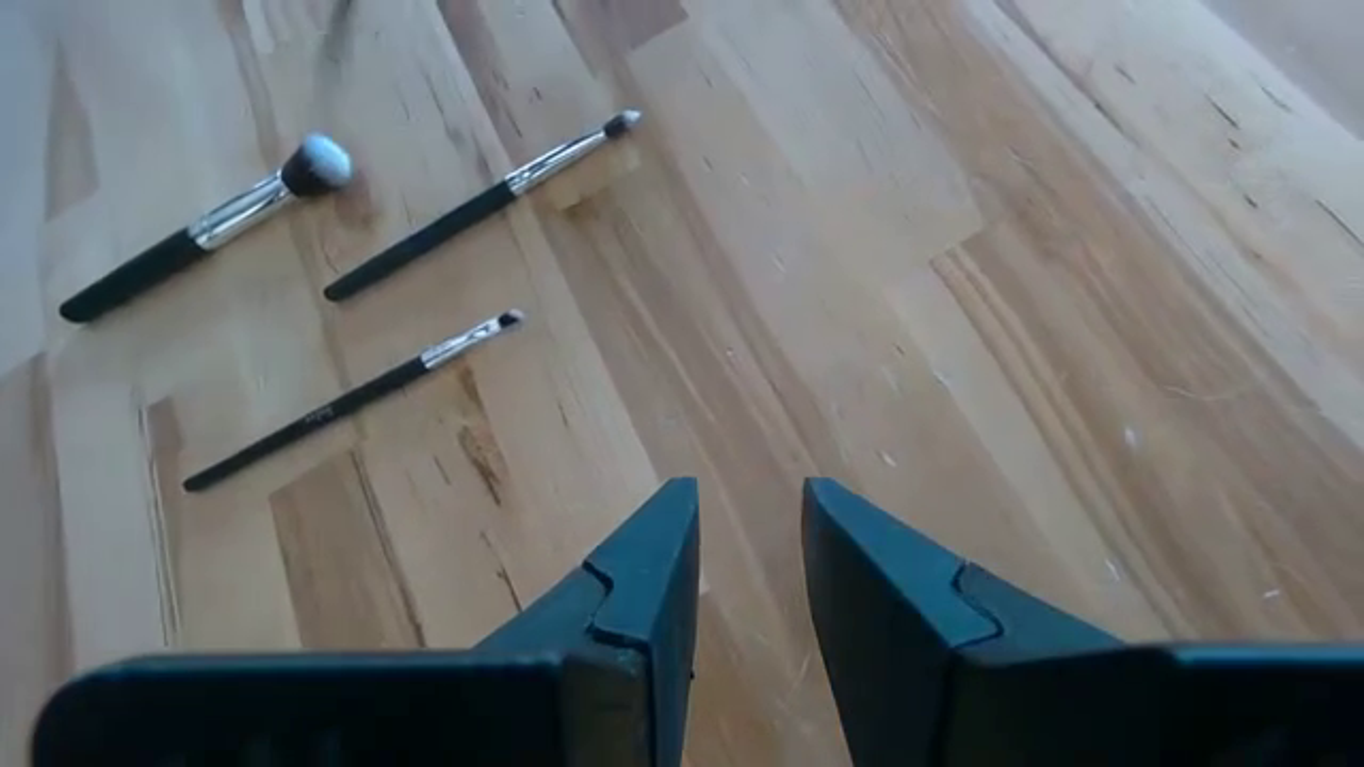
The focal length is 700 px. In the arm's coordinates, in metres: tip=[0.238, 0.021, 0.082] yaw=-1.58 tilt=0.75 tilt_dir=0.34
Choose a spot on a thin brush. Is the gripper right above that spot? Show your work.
Thin brush: at (452, 348)
Spot straight below the gripper: (828, 559)
Error right in the image: about -0.125 m
Error up in the image: about 0.074 m
Image right, in the arm's axes = (cos(yaw), sin(yaw)) = (cos(-1.58), sin(-1.58)) = (-0.009, -1.000)
Image up, in the arm's axes = (-sin(yaw), cos(yaw)) = (1.000, -0.009)
Move = error right * image right + error up * image up = -0.125 * (-0.009, -1.000) + 0.074 * (1.000, -0.009) = (0.075, 0.124) m
New position = tip + move = (0.238, 0.021) + (0.075, 0.124) = (0.313, 0.145) m
Length of the move = sqrt(0.075^2 + 0.124^2) = 0.145 m
Lined up (within 0.02 m)? 0.145 >= 0.02, so no
